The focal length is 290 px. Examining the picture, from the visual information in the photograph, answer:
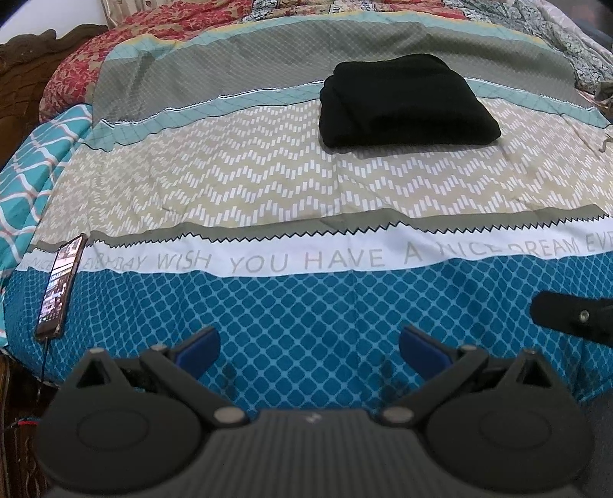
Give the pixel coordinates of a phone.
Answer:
[61,283]

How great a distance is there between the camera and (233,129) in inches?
15.23

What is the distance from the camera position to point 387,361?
182 mm

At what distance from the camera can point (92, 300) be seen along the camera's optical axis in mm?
242

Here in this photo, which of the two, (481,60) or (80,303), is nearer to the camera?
(80,303)

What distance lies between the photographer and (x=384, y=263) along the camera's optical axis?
0.228 m

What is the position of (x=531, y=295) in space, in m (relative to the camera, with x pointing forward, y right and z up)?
(0.186, 0.179, -0.026)

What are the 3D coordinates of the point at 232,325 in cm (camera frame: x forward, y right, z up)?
(21.3, -6.4, -4.7)

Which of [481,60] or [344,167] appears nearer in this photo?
[344,167]

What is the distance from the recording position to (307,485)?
0.039 m

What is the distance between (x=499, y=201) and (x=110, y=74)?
34.81 inches

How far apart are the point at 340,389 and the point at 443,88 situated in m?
0.345

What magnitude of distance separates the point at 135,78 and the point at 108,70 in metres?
0.119

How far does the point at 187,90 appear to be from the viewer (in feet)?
1.647

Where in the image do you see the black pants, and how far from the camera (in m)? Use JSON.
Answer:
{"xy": [405, 102], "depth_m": 0.267}

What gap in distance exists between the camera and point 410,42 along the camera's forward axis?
0.466m

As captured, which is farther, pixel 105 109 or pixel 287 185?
pixel 105 109

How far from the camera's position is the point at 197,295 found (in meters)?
0.232

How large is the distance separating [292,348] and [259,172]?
0.694 ft
